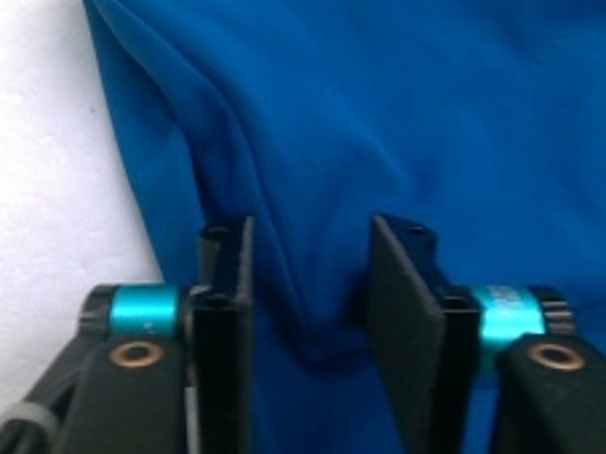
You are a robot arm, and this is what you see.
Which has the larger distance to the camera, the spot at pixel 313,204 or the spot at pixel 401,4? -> spot at pixel 401,4
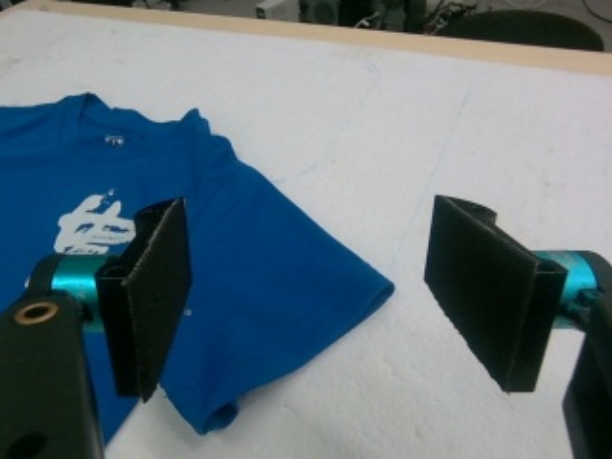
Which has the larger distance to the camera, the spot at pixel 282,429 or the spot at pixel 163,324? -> spot at pixel 282,429
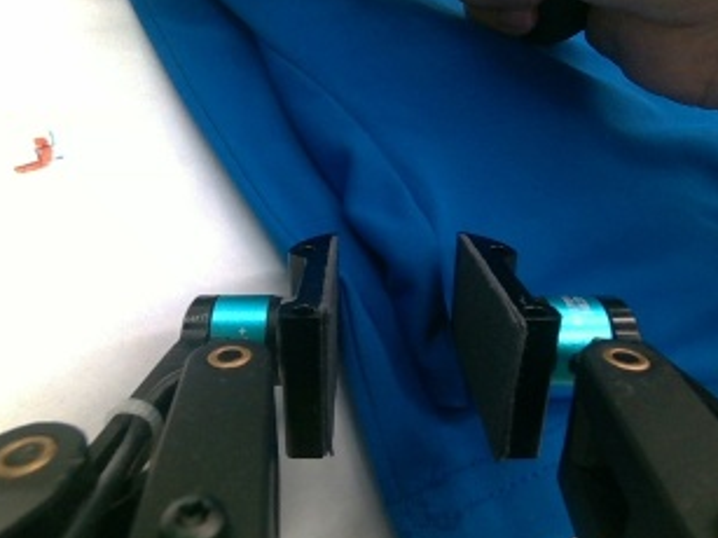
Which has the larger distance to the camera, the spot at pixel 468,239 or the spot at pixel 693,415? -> spot at pixel 468,239
